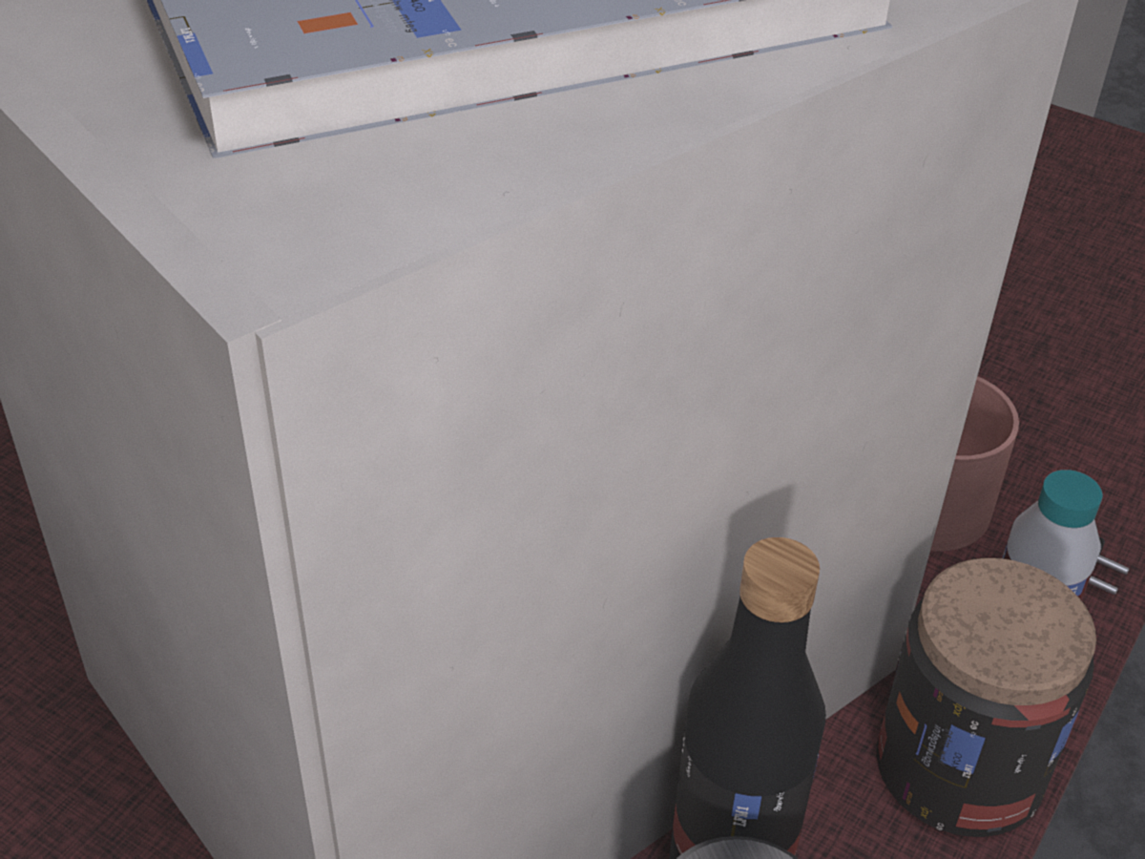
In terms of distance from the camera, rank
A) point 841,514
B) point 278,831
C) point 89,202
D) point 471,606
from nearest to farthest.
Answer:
point 89,202, point 471,606, point 278,831, point 841,514

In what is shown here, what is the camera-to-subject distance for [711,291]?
0.534 meters

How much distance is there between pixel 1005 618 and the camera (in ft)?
2.384

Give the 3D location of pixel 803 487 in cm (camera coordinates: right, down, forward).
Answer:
(10.0, 2.5, 66.2)

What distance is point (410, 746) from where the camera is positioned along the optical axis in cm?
57.5

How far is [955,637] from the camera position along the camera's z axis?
71.8 cm

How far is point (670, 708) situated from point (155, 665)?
232 millimetres

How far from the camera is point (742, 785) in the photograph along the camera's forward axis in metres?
0.658

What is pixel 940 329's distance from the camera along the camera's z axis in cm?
66.2

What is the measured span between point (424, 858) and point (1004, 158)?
0.370 meters

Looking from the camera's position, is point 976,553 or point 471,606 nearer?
point 471,606

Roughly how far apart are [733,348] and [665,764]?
254 mm

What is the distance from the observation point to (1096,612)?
893 mm

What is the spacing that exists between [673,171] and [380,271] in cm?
10.6

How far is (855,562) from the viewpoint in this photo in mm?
742

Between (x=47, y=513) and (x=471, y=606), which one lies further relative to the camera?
(x=47, y=513)

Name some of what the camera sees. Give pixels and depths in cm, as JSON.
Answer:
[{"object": "jar", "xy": [985, 696], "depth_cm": 70.7}]

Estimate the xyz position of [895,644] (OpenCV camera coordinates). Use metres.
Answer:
(0.177, 0.118, 0.837)
